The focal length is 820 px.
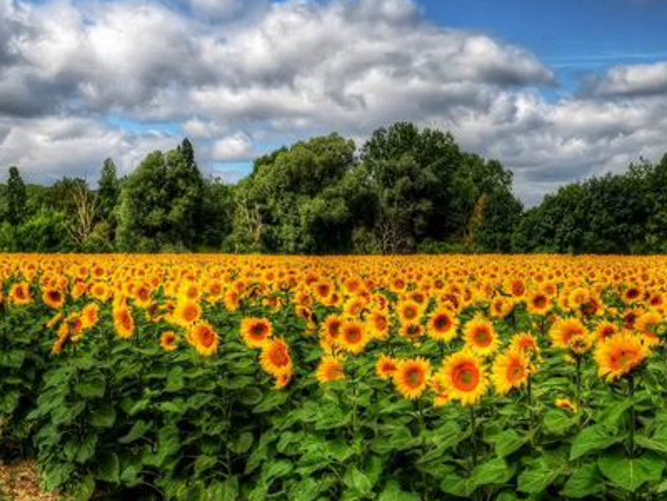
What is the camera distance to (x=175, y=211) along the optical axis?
61.2 m

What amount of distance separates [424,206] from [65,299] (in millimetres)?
56511

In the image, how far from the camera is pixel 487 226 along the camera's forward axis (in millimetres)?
60228

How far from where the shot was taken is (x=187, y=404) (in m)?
6.08

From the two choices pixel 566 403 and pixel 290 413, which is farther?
pixel 290 413

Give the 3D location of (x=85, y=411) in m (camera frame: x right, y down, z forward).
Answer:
(-2.04, 1.32, 6.74)

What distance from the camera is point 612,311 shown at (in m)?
6.73

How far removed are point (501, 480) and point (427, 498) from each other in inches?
27.0

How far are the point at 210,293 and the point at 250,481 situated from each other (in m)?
2.20

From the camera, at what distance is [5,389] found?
26.1 ft

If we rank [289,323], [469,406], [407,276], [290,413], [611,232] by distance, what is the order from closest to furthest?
[469,406] → [290,413] → [289,323] → [407,276] → [611,232]

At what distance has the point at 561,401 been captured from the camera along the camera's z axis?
13.8 feet

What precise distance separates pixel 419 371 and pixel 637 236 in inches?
2216

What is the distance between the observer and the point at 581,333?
14.0 feet

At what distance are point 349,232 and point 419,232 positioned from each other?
29.9ft

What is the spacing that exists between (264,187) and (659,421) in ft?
182

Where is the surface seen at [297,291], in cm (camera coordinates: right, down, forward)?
(-35, 39, 800)

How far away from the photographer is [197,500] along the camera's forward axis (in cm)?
607

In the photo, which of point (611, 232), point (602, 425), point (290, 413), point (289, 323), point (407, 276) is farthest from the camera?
point (611, 232)

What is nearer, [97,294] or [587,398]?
[587,398]

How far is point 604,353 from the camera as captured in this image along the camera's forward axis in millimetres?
3764

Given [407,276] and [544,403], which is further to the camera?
[407,276]

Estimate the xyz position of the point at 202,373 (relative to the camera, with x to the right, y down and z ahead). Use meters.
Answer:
(-0.96, 0.89, 6.00)
